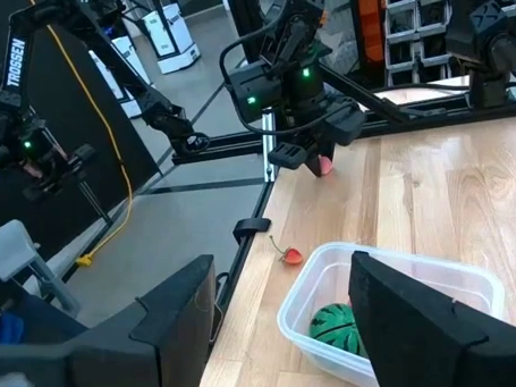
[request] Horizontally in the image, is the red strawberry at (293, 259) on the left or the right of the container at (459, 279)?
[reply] Left
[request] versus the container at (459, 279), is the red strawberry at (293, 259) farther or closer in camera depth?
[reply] Farther
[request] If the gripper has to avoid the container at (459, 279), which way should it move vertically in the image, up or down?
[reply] Up
